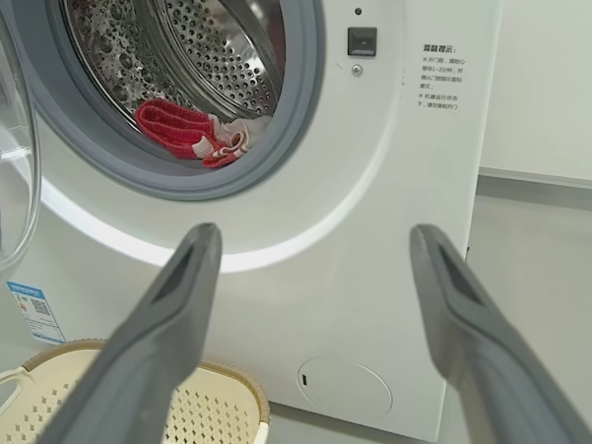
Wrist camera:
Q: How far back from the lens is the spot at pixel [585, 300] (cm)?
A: 69.9 cm
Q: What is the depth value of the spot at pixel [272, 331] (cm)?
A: 47.7 cm
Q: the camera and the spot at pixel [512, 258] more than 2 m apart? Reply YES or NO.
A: NO
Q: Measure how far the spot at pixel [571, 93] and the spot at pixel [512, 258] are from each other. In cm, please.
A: 29.2 cm
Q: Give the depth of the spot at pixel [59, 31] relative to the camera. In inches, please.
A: 18.6 in
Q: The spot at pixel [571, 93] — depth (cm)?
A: 79.7 cm
